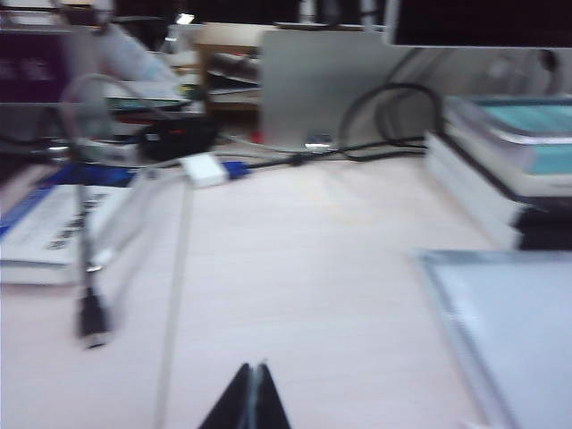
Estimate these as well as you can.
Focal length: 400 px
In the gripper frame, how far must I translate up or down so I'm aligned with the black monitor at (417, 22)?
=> Up by 5.3 cm.
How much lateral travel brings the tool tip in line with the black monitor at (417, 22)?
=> Right by 11.8 cm.
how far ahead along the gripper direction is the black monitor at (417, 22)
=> 34.5 cm.
